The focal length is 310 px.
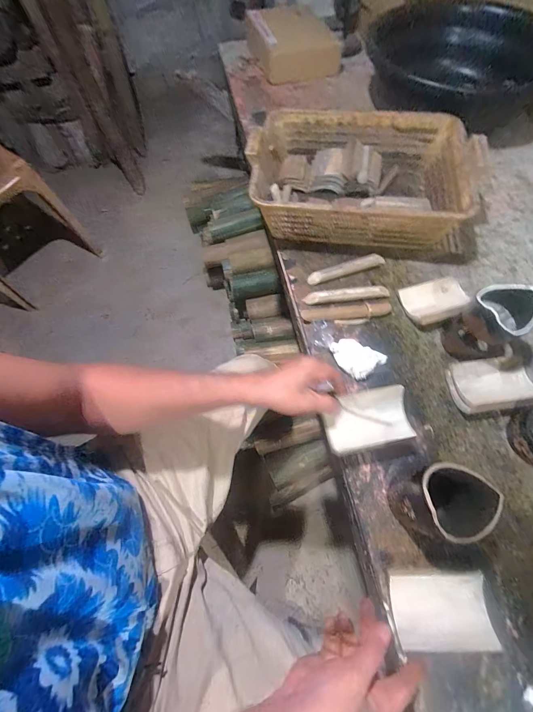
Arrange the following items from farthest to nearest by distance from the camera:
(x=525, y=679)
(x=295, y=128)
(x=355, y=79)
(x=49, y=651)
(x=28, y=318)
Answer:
(x=28, y=318) → (x=355, y=79) → (x=295, y=128) → (x=525, y=679) → (x=49, y=651)

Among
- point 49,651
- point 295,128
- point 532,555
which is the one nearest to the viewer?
point 49,651

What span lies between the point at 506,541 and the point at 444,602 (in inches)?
4.89

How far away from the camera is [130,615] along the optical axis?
0.310 meters

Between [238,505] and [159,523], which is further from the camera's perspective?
[238,505]

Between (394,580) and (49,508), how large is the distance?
38.5 cm

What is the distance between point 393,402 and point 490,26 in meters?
0.947

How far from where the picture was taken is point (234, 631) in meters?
0.439

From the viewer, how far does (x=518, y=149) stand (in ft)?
2.356

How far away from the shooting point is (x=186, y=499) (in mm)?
490

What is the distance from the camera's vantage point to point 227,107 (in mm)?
1005

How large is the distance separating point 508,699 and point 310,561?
56.6cm

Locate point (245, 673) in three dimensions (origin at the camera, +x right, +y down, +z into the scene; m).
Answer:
(-0.027, 0.410, 0.396)

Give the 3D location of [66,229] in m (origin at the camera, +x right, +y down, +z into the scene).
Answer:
(-0.912, -0.580, 1.400)

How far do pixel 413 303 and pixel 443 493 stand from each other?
30.9 cm

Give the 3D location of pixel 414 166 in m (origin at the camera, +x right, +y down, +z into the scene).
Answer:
(0.318, -0.406, 0.658)

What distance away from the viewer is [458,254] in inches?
24.17

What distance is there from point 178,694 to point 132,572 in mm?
185

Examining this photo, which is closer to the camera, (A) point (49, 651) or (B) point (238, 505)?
(A) point (49, 651)

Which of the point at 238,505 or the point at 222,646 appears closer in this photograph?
the point at 222,646

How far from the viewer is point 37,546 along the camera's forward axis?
221 millimetres

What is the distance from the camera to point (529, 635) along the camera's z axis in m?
0.364

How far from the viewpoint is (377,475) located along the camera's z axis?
445 mm
